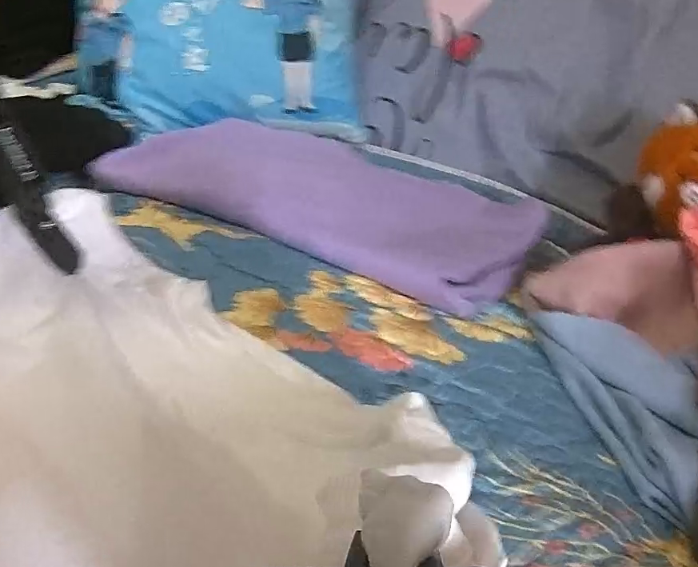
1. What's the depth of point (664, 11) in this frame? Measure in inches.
Approx. 22.8 in
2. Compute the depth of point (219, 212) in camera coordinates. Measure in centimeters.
Approx. 48.4 cm
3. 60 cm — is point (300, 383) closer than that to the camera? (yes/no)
Yes
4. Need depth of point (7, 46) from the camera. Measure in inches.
Approx. 29.3 in
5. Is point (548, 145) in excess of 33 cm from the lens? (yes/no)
Yes
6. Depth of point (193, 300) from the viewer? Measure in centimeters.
Approx. 33.2 cm
